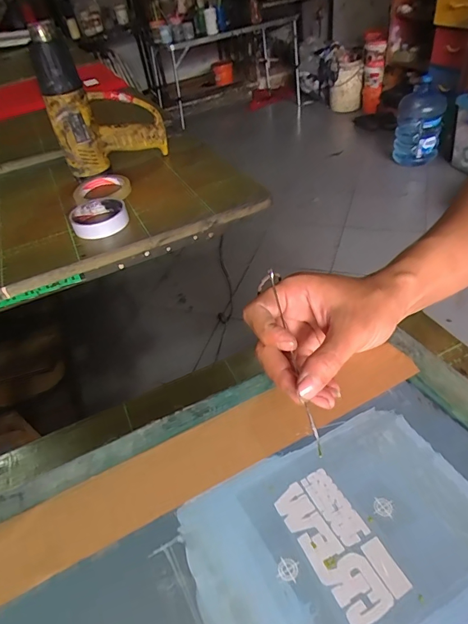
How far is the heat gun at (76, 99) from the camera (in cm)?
71.4
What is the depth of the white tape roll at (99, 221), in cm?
61.9
